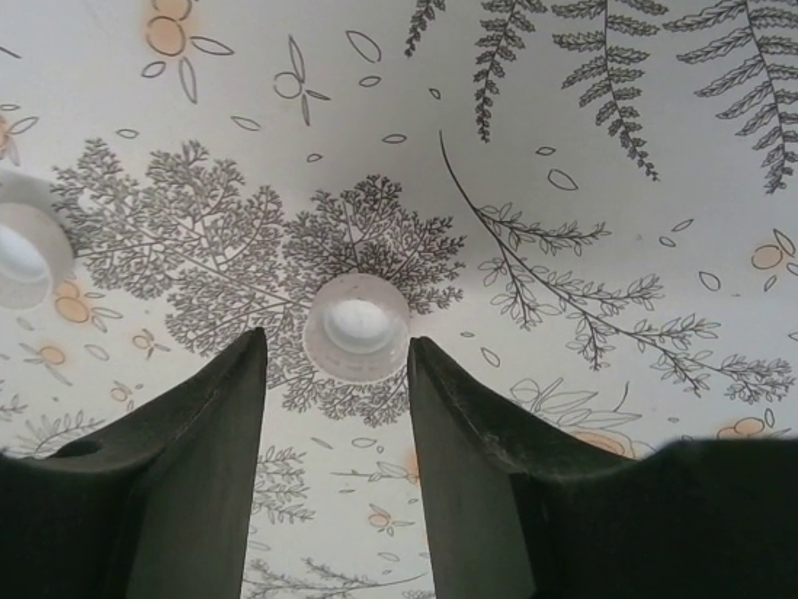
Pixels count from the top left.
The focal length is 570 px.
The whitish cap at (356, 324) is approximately 1.1 inches in width.
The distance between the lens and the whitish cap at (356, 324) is 6.4 inches.
